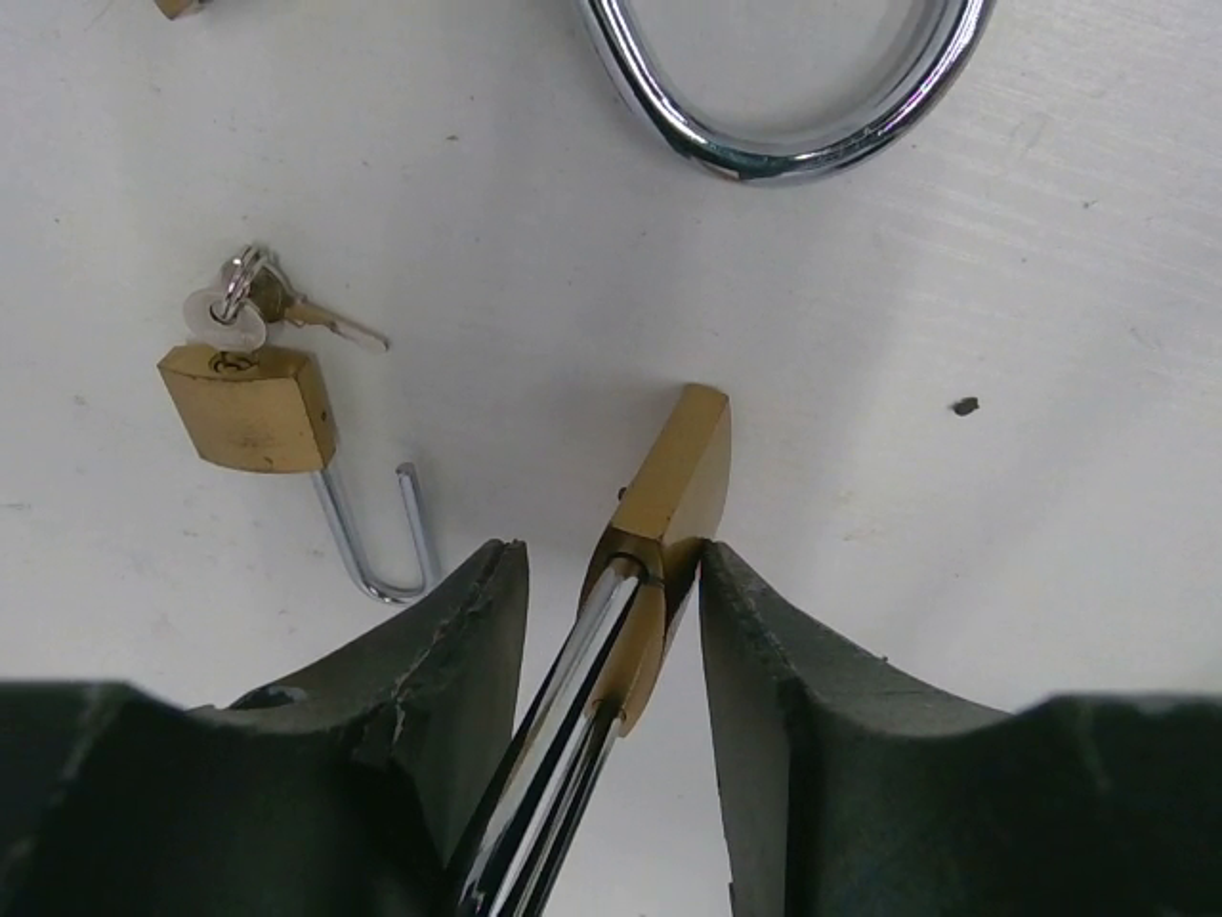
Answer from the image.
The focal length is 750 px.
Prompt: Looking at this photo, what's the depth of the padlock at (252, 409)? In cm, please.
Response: Around 15 centimetres.

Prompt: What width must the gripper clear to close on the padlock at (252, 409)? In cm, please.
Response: 3 centimetres

